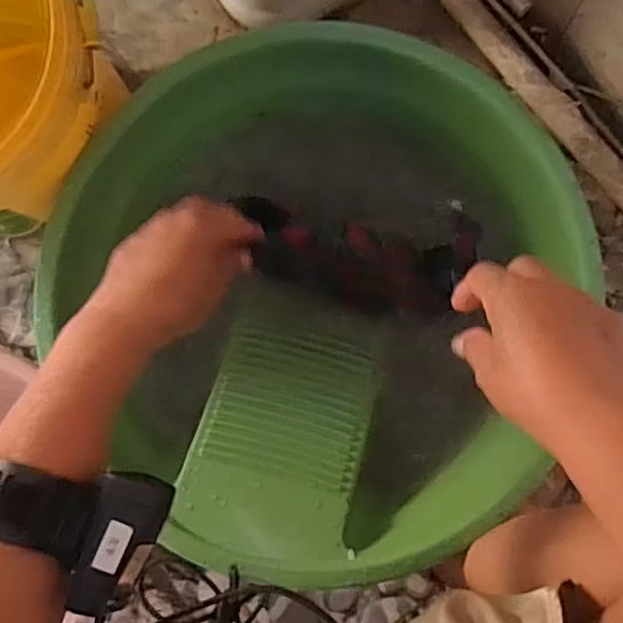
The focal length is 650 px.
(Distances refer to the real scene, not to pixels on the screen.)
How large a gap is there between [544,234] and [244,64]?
0.321 metres

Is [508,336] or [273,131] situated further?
[273,131]

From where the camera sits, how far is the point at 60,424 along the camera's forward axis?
0.344m

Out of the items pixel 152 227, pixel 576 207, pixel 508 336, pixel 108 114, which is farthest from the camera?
pixel 108 114

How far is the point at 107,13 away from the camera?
0.776m

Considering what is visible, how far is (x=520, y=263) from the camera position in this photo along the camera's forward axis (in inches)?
15.18

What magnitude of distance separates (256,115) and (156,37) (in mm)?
228

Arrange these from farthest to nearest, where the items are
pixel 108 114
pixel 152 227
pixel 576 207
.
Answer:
1. pixel 108 114
2. pixel 576 207
3. pixel 152 227

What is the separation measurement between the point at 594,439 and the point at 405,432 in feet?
1.183

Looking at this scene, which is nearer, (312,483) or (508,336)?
(508,336)

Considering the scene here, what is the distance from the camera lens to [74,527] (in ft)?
1.083

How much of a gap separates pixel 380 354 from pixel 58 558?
0.369 meters

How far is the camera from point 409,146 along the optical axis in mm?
639

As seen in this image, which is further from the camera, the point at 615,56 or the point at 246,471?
the point at 615,56

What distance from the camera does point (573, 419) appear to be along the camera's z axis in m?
0.284

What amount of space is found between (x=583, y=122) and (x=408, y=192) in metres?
0.220

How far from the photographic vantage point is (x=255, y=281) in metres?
0.645

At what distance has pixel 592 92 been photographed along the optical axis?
2.436 feet

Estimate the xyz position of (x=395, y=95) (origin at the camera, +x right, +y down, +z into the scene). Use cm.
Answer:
(8.1, -20.8, 62.3)

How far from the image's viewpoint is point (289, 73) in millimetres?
625

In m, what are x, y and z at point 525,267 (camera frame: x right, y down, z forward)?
(0.127, -0.026, 0.380)

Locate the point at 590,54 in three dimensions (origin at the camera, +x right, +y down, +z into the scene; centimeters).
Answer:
(30.6, -28.2, 70.3)
